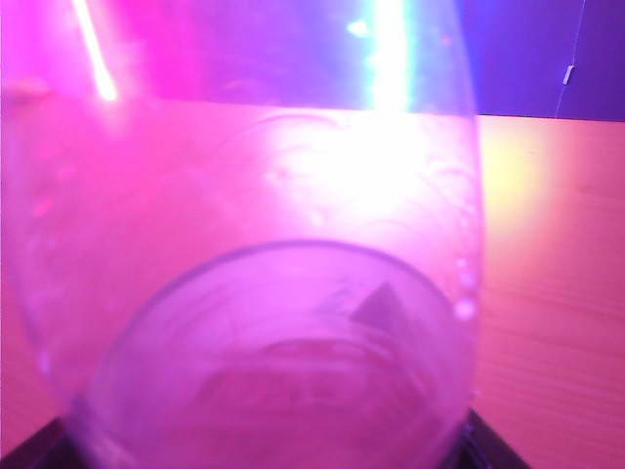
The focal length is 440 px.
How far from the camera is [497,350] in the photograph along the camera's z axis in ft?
0.788

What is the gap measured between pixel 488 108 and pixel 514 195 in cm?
137.9

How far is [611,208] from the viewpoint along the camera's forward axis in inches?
13.96

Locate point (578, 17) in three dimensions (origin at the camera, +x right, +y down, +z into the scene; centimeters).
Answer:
(81.2, -67.3, 138.5)

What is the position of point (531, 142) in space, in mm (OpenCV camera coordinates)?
(231, -98, 482)

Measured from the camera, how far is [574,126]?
51.3 cm

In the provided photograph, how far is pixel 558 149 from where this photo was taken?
46.2 centimetres

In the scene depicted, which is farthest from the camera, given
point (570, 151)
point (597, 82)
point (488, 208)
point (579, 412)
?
point (597, 82)

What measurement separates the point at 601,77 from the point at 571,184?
4.331 ft

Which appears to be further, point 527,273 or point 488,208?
point 488,208

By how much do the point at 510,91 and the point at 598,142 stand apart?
1.223 metres

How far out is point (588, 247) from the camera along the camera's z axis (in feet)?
1.028

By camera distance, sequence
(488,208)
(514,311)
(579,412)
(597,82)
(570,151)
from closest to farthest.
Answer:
(579,412), (514,311), (488,208), (570,151), (597,82)

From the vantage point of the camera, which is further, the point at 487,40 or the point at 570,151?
the point at 487,40

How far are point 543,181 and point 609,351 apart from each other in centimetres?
20.8

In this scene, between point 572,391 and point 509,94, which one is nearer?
point 572,391

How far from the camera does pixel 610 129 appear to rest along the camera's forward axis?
1.634 feet

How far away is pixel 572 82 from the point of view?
4.821 ft

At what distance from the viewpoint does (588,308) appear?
0.262 metres

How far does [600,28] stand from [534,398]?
1565 millimetres

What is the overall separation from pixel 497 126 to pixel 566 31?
3.849 feet

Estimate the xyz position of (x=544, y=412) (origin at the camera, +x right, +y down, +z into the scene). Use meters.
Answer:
(0.104, 0.083, 0.206)

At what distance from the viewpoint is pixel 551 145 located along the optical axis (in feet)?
1.553
